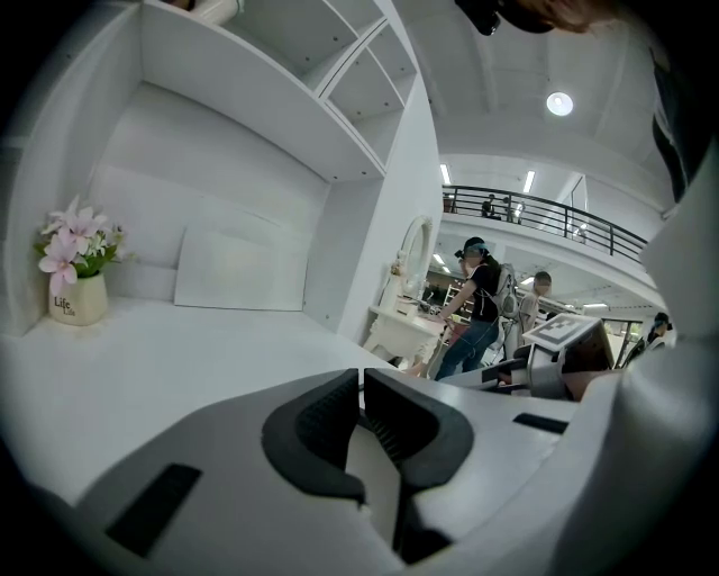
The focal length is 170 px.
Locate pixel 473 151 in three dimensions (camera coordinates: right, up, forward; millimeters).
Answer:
(2792, 3327, 2997)

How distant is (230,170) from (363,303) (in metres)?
0.88

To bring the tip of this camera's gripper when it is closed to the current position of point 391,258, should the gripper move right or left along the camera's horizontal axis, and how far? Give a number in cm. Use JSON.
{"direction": "right", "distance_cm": 21.8}

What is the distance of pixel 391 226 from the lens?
1.03m

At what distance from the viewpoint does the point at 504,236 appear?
103.72 inches

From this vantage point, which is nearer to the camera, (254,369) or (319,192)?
(254,369)

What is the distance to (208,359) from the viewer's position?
206 mm

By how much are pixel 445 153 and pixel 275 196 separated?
5.12 m

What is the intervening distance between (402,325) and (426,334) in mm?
150

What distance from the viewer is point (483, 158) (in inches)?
119.58

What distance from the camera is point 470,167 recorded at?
3349 millimetres

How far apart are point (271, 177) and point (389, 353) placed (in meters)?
1.08

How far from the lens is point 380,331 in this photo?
105.5cm

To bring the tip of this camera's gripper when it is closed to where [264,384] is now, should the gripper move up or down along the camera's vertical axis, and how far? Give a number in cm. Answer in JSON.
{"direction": "down", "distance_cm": 9.1}

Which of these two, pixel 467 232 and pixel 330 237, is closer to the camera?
pixel 330 237

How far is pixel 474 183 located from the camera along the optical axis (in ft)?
11.42

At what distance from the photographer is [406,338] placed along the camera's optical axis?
3.150ft

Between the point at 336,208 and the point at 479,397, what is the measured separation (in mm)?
602

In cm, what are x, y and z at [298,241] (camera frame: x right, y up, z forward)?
(-20.8, 16.0, 55.4)

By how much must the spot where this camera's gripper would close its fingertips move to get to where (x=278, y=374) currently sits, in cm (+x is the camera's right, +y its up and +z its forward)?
(-14.2, -9.0, 13.9)

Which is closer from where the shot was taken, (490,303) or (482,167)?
(490,303)

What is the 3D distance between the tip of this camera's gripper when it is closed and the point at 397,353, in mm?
964

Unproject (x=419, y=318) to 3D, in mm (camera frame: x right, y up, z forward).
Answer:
(417, -214, 1117)

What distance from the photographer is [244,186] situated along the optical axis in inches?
14.59

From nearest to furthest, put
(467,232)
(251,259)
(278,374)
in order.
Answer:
(278,374) < (251,259) < (467,232)

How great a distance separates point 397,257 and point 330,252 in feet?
2.54

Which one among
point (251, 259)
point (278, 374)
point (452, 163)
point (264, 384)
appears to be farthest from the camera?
point (452, 163)
